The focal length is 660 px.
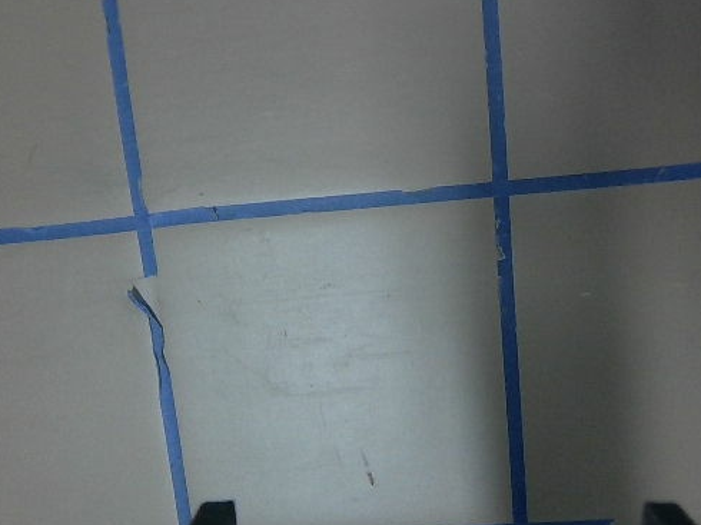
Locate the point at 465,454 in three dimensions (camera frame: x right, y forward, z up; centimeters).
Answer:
(8.1, 45.9, -13.5)

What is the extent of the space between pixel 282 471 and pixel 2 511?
0.217 m

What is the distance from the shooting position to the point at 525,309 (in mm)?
440

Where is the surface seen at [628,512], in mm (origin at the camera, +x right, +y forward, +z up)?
(195, 452, -176)

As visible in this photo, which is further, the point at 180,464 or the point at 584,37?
the point at 180,464

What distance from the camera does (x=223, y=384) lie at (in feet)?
1.544

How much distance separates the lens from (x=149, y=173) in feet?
1.492

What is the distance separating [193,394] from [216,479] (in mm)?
66

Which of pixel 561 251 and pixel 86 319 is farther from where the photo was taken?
pixel 86 319

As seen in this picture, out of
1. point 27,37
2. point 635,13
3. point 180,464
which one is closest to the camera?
point 635,13

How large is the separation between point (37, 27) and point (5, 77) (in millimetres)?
41

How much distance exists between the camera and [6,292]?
47.8 centimetres

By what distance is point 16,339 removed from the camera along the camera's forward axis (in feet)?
1.584

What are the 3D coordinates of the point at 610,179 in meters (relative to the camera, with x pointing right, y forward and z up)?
(0.167, 0.422, 0.054)

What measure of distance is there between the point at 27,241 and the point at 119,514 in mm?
209

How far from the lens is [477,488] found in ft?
1.514

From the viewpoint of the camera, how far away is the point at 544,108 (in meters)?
0.420

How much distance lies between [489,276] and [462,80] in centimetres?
12.8

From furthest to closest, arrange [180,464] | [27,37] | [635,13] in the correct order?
[180,464] > [27,37] > [635,13]

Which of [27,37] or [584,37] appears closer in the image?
[584,37]

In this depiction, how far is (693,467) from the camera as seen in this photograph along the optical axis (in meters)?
0.442

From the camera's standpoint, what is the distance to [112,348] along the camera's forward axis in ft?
1.561

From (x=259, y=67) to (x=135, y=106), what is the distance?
8.8 centimetres
